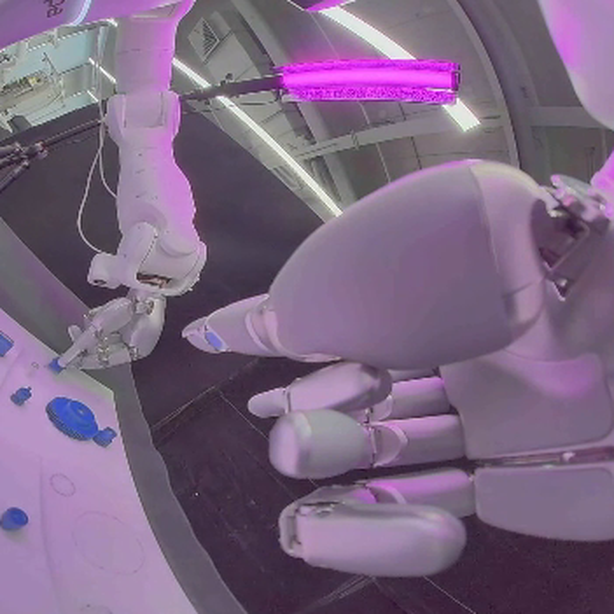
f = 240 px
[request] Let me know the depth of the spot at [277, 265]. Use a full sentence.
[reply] In this image, the depth of the spot at [277, 265] is roughly 1.069 meters.
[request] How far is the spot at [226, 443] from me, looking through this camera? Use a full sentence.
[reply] Along the camera's viewing axis, the spot at [226, 443] is 0.685 meters out.
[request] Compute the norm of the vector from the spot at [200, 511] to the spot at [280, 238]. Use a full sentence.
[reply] Between the spot at [200, 511] and the spot at [280, 238], the distance is 1.087 meters.
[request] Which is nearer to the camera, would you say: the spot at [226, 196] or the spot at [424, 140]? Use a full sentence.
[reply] In the depth comparison of the spot at [226, 196] and the spot at [424, 140], the closer one is the spot at [226, 196].
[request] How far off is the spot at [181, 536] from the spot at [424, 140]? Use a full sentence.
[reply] From the spot at [424, 140] to the spot at [181, 536] it is 2.935 meters.
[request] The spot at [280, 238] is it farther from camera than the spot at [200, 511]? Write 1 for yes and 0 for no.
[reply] 1
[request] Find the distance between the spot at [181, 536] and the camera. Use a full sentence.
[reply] Relative to the camera, the spot at [181, 536] sits at a depth of 0.182 meters.
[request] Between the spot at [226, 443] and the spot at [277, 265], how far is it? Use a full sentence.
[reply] The estimated distance from the spot at [226, 443] to the spot at [277, 265] is 0.754 meters.
